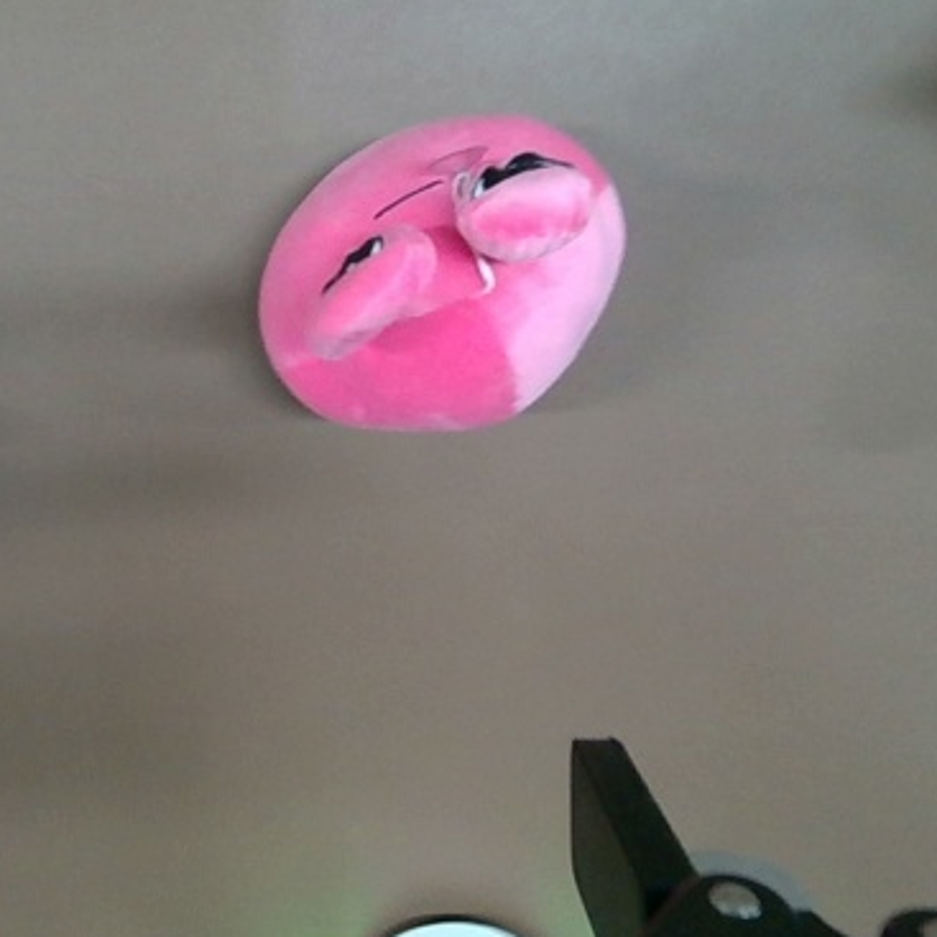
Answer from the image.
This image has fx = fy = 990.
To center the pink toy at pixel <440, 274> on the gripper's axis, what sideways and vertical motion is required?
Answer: 5.2 centimeters right, 8.2 centimeters up
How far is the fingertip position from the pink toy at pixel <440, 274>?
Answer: Approximately 27.8 centimeters
